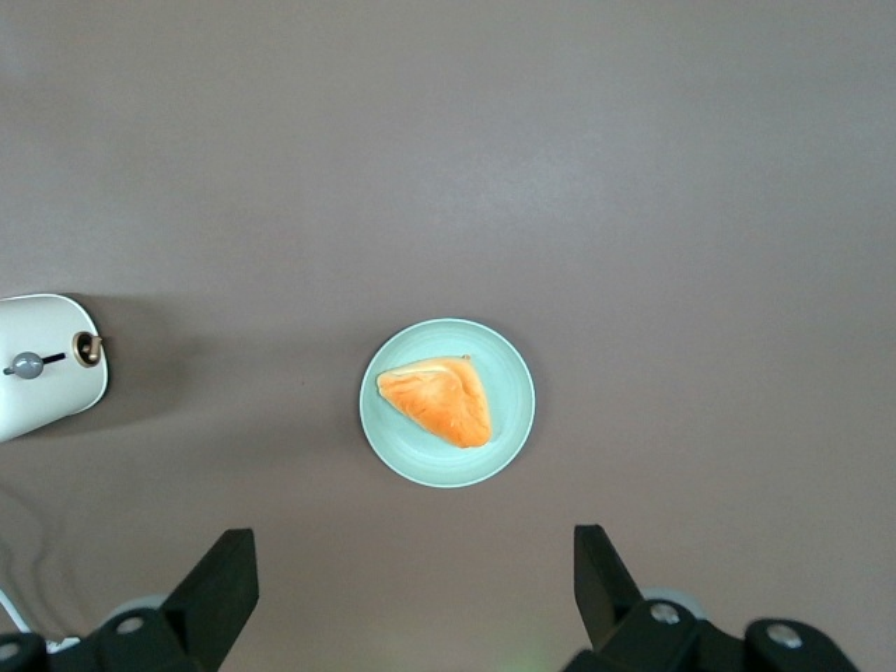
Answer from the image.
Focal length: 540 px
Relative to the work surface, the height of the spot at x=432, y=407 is 39 mm.
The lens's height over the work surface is 616 mm.
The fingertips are 471 mm off the work surface.
